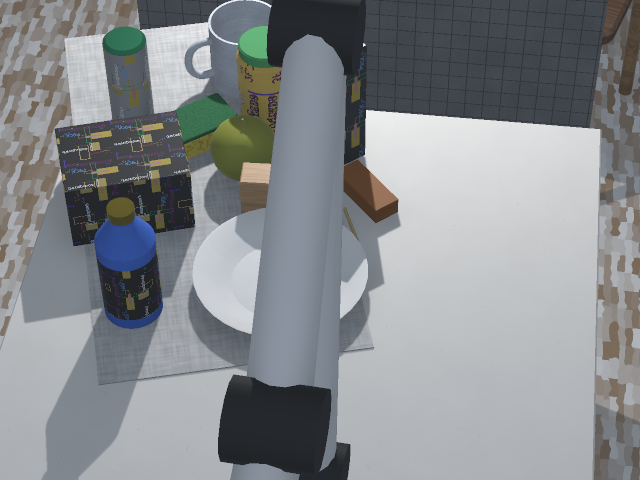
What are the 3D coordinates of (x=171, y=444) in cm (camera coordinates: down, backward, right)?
(21.7, -177.8, -15.7)

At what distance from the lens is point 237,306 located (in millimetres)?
1898

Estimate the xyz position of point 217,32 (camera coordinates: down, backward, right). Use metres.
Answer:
(-0.266, -2.150, -0.131)

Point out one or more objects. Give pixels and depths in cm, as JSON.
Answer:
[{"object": "box", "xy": [126, 170], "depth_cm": 192.9}, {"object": "block", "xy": [368, 192], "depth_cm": 200.1}]

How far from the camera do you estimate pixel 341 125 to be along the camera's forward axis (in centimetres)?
134.0

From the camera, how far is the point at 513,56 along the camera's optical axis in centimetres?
245.3

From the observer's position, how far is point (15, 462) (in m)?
1.763

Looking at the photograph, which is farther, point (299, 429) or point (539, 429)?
point (539, 429)

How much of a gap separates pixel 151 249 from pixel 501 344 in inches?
15.84

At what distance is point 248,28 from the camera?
85.51 inches

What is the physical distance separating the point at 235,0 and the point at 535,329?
23.37 inches

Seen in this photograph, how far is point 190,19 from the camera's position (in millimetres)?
2481

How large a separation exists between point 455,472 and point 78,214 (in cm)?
53.4

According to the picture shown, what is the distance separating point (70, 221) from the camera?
1.940 metres

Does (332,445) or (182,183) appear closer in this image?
(332,445)

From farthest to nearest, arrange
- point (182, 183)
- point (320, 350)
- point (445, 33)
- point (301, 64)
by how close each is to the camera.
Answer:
point (445, 33)
point (182, 183)
point (320, 350)
point (301, 64)

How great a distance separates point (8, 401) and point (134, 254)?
0.212 m

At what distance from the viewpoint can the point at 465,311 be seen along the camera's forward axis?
6.237ft
